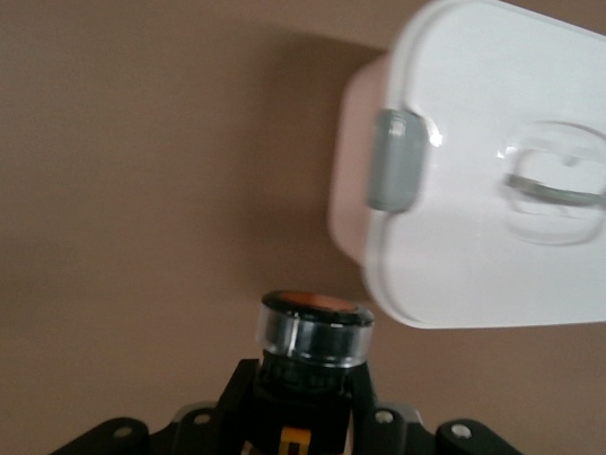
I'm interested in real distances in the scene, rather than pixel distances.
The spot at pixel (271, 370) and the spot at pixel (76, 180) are 305 millimeters apart.
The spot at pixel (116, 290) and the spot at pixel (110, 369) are 74 millimeters apart.
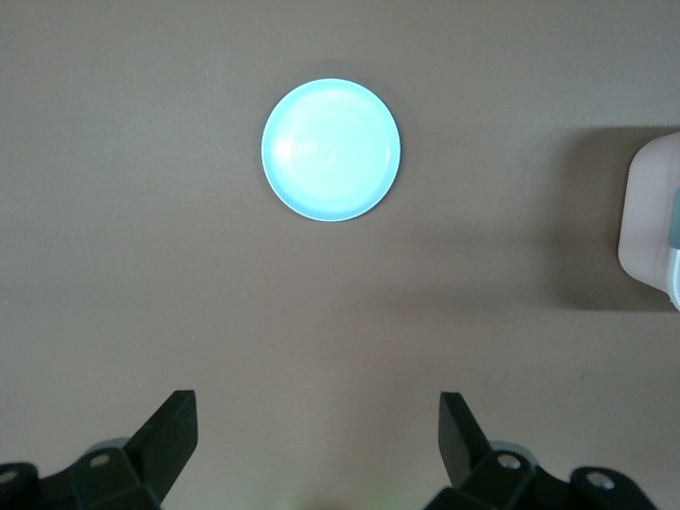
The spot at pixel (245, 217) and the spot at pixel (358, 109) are 215 millimeters apart.
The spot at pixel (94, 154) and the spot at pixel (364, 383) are 514 millimeters apart.
